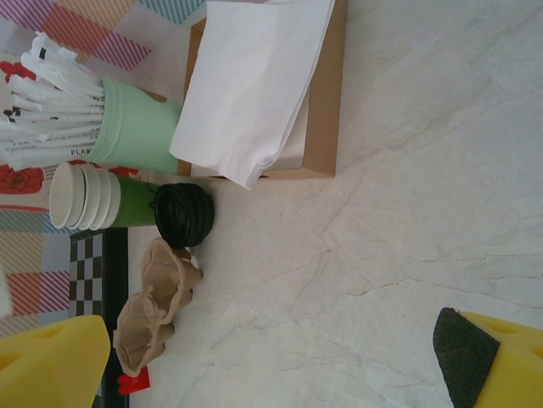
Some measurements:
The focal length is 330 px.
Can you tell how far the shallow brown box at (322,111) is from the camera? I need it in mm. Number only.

324

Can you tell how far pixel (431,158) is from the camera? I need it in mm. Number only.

286

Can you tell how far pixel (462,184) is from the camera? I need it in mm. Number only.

268

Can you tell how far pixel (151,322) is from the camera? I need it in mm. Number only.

474

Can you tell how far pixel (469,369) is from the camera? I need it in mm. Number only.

79

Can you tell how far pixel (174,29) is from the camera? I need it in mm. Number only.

589

